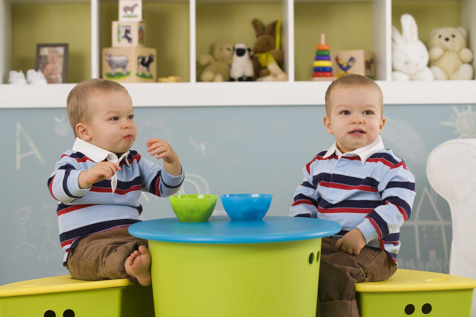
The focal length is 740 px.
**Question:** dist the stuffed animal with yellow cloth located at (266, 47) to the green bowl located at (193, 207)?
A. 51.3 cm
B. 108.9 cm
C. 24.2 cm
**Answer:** B. 108.9 cm

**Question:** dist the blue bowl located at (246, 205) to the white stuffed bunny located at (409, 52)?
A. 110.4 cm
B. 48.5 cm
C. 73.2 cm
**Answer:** A. 110.4 cm

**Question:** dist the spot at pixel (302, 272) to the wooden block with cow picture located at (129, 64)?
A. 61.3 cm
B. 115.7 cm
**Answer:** B. 115.7 cm

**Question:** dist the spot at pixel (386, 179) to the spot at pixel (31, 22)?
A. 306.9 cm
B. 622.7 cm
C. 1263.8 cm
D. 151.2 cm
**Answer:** D. 151.2 cm

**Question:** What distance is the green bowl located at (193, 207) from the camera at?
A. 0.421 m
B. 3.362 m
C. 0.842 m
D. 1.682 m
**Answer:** D. 1.682 m

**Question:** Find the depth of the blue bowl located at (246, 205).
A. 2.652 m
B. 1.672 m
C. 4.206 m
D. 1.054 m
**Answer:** B. 1.672 m

